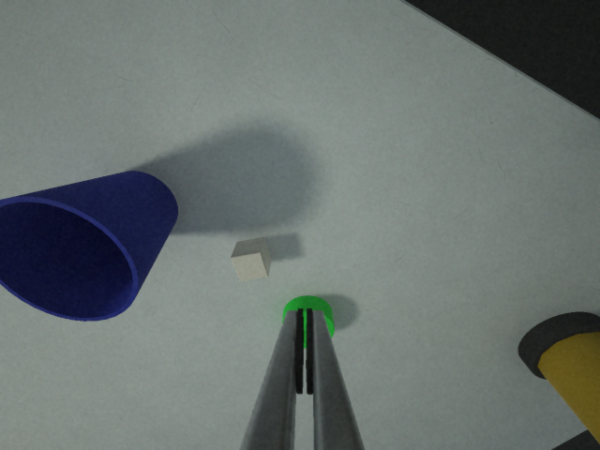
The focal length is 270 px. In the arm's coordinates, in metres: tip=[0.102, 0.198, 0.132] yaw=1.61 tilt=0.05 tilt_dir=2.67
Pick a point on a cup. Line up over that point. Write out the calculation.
Cup: pixel (77, 251)
Spot straight below the gripper: (303, 180)
Gap right in the image: about -0.166 m
Gap up in the image: about -0.034 m
Image right, in the arm's axes = (cos(yaw), sin(yaw)) = (cos(1.61), sin(1.61)) = (-0.039, 0.999)
Image up, in the arm's axes = (-sin(yaw), cos(yaw)) = (-0.999, -0.039)
Move = gap right * image right + gap up * image up = -0.166 * (-0.039, 0.999) + (-0.034) * (-0.999, -0.039) = (0.040, -0.165) m
Target = tip + move = (0.102, 0.198) + (0.040, -0.165) = (0.142, 0.033) m
Length of the move = sqrt(0.040^2 + (-0.165)^2) = 0.170 m
Already lined up (within 0.02 m)? 0.170 >= 0.02, so no
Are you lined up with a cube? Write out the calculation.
Cube: pixel (251, 259)
Spot straight below the gripper: (303, 180)
Gap right in the image: about -0.044 m
Gap up in the image: about -0.058 m
Image right, in the arm's axes = (cos(yaw), sin(yaw)) = (cos(1.61), sin(1.61)) = (-0.039, 0.999)
Image up, in the arm's axes = (-sin(yaw), cos(yaw)) = (-0.999, -0.039)
Move = gap right * image right + gap up * image up = -0.044 * (-0.039, 0.999) + (-0.058) * (-0.999, -0.039) = (0.060, -0.042) m
Target = tip + move = (0.102, 0.198) + (0.060, -0.042) = (0.162, 0.156) m
Length of the move = sqrt(0.060^2 + (-0.042)^2) = 0.073 m
Lined up (within 0.02 m)? 0.073 >= 0.02, so no
